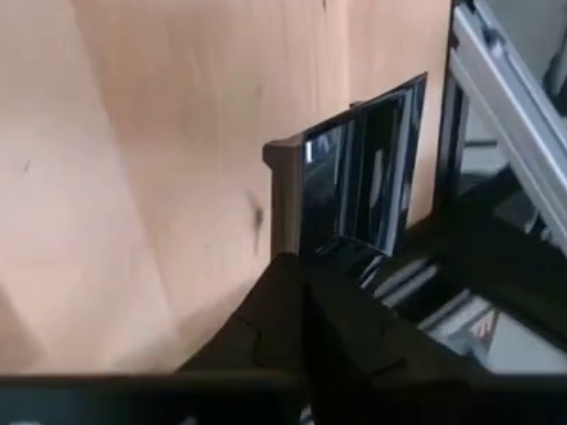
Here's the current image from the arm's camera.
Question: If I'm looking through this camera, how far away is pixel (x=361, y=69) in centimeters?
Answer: 19.1

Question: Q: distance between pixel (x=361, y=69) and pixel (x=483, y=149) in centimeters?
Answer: 7.1

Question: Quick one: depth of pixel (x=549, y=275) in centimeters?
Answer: 22.0

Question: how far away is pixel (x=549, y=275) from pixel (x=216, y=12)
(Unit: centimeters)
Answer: 17.7

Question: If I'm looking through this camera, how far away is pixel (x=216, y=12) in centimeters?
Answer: 14.5

